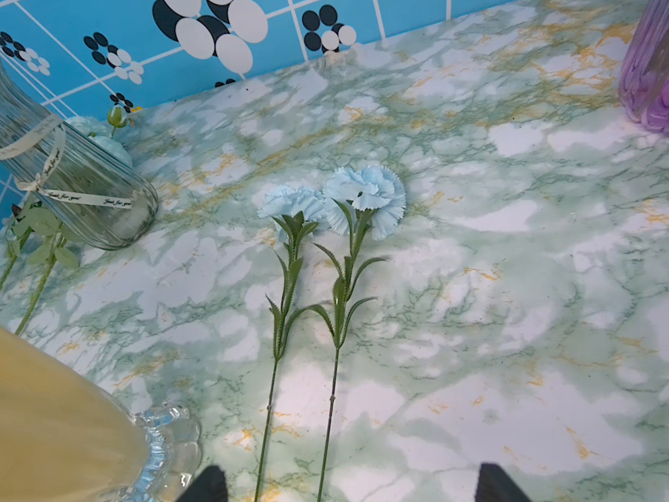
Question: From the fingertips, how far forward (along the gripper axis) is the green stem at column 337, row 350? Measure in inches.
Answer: Still 7 in.

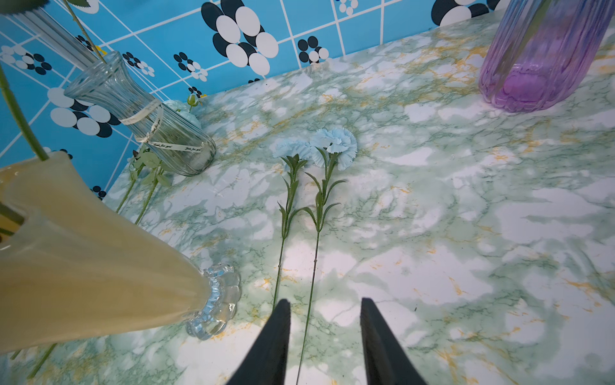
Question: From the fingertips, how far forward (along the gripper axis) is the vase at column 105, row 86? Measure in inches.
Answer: Still 11 in.

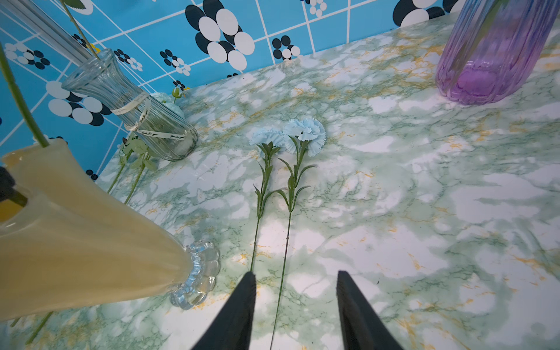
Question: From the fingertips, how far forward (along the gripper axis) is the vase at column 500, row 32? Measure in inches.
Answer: Still 9 in.

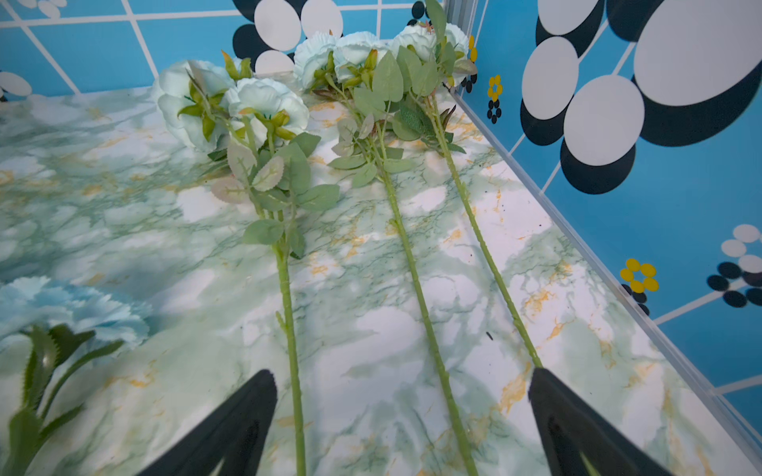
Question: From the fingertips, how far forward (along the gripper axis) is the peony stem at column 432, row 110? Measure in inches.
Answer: Still 11 in.

